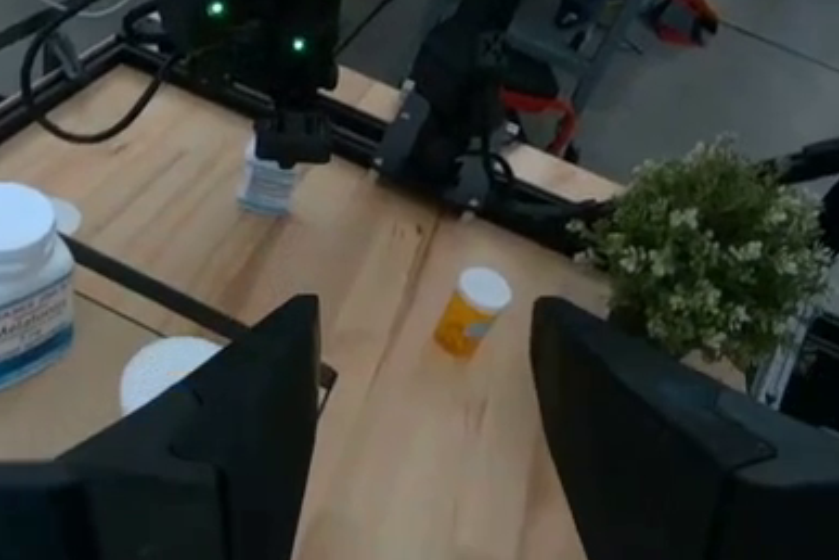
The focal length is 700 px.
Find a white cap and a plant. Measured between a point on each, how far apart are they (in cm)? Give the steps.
White cap: at (484, 289), depth ≈ 56.4 cm
Plant: at (705, 248), depth ≈ 50.7 cm
Gap across the image ≈ 15.6 cm
Depth gap = 56.4 - 50.7 = 5.7 cm
Total distance = √(gap across the image² + depth gap²) = √(15.6² + 5.7²) = 16.6 cm
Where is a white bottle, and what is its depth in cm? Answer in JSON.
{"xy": [3, 259], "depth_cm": 25.7}
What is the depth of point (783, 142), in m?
3.150
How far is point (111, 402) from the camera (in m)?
0.311
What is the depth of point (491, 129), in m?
0.703
